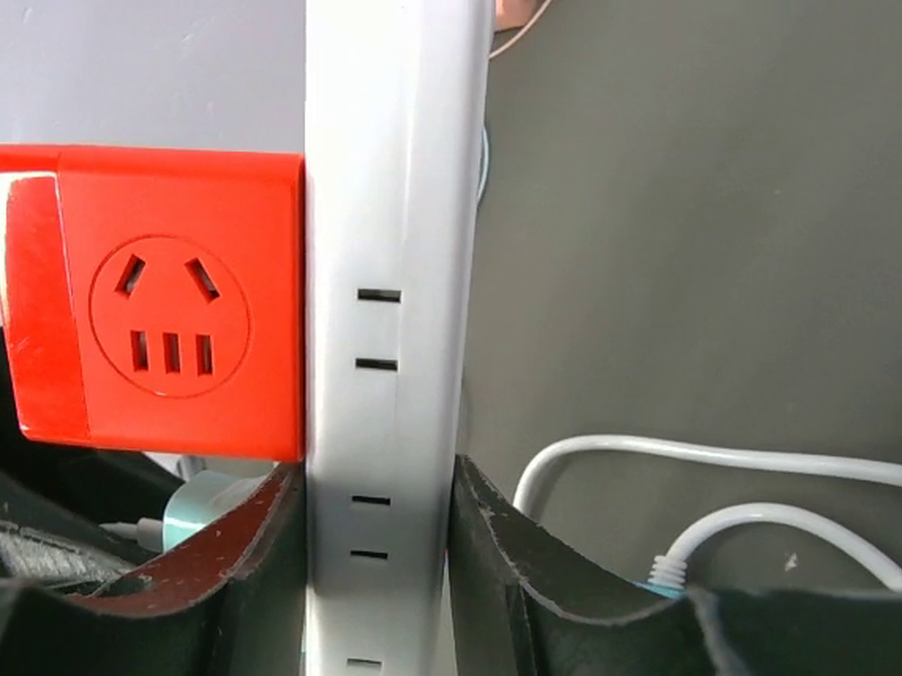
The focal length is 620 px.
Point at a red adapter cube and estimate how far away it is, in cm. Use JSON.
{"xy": [150, 264], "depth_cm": 11.4}
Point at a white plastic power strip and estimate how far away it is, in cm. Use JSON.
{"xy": [395, 67], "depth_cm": 9.9}
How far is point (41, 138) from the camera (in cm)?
62.4
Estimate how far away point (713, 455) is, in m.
0.255
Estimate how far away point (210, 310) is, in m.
0.116
